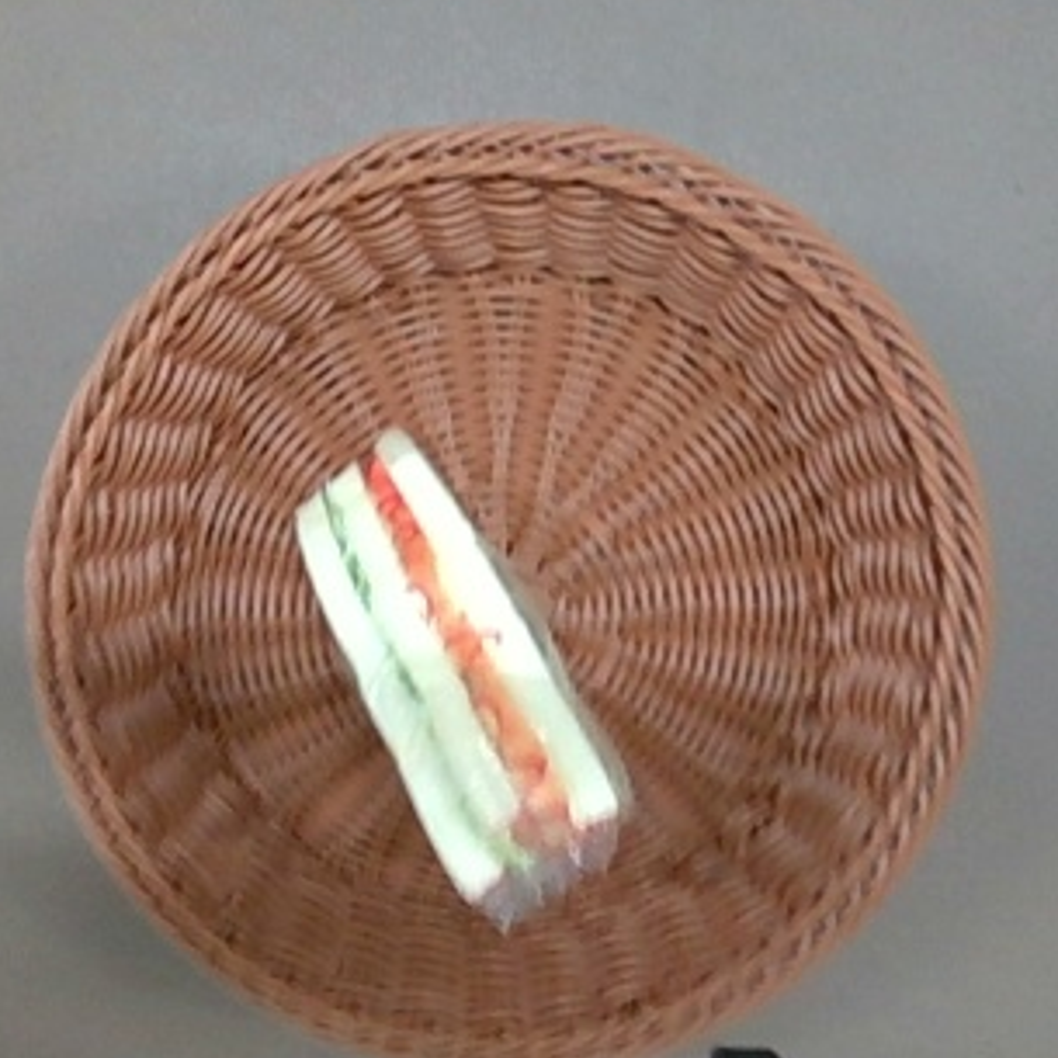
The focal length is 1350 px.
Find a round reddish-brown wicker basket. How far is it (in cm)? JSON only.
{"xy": [761, 411], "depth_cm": 44.4}
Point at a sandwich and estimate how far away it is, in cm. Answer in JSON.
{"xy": [456, 674], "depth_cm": 37.5}
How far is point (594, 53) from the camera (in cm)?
43.6
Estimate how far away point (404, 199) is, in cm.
40.3
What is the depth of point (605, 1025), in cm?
43.4
